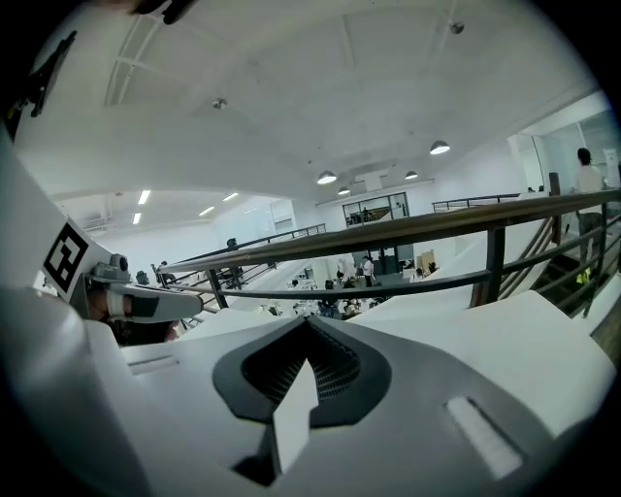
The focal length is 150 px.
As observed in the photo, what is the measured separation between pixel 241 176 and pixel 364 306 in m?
5.085

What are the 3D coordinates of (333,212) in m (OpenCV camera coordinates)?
(1.200, -1.673, 7.152)

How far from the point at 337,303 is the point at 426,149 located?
22.613 ft

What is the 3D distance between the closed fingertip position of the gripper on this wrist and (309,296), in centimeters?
50.7

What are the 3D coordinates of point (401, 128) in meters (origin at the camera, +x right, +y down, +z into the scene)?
(2.796, -3.558, 3.309)

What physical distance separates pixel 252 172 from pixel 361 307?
5.019 metres

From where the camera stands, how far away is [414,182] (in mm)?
5456

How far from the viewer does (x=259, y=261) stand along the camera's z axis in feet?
2.052

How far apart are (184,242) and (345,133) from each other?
25.475 ft

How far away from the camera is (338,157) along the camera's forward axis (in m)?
4.620

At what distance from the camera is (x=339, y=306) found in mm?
4989

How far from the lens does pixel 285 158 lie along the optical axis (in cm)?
403.8

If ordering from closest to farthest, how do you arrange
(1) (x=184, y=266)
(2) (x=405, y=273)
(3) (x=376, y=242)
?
1. (3) (x=376, y=242)
2. (1) (x=184, y=266)
3. (2) (x=405, y=273)

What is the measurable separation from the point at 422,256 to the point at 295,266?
6414 mm

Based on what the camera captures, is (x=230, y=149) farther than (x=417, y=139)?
No

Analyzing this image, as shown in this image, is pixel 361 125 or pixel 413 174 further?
pixel 413 174

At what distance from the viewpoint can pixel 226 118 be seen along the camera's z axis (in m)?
2.092

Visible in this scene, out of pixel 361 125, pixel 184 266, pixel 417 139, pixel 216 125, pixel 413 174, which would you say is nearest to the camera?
pixel 184 266

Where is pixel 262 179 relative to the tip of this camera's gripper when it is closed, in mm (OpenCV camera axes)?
(-1215, -1792, 3437)

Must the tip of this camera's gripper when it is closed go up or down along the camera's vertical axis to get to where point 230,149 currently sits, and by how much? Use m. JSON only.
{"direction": "up", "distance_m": 2.078}

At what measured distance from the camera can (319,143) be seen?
3.696 metres

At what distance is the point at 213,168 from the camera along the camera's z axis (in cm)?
234.0

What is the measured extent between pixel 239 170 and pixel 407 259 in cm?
860.9

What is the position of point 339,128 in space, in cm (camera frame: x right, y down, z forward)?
(79.6, -311.7, 325.6)

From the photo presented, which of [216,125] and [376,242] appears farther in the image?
[216,125]

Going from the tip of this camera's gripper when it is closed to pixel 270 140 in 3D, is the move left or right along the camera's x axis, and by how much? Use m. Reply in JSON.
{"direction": "left", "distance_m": 0.958}

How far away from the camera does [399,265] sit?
7.343 metres
